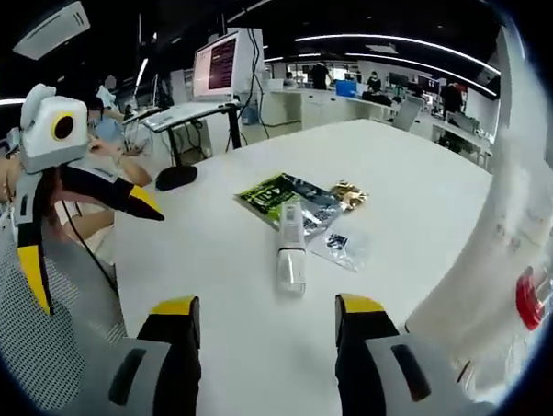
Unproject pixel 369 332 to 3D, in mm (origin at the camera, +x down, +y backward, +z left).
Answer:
(53, -64, -41)

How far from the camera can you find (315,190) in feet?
1.084

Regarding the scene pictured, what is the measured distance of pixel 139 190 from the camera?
0.173 meters

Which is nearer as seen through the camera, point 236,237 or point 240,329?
point 240,329

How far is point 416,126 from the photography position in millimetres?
1547

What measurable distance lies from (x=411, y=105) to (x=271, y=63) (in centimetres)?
429.3

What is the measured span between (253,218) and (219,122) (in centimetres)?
195.4

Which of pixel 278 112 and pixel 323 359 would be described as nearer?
pixel 323 359

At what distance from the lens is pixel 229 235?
26.0cm

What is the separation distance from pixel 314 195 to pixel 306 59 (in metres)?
5.671

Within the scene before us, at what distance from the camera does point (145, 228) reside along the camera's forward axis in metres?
0.274

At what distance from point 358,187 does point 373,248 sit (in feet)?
0.506

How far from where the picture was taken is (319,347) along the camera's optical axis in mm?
137

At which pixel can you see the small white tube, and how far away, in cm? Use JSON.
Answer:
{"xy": [290, 246], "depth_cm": 19.9}

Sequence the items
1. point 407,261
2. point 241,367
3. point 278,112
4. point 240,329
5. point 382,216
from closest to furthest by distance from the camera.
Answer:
point 241,367 → point 240,329 → point 407,261 → point 382,216 → point 278,112

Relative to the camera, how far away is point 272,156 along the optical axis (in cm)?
48.1

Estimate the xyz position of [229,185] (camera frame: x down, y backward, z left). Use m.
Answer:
(-0.044, -0.370, 0.092)

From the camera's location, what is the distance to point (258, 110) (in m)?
3.376

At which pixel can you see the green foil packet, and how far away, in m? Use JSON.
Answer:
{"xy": [273, 190], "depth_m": 0.339}
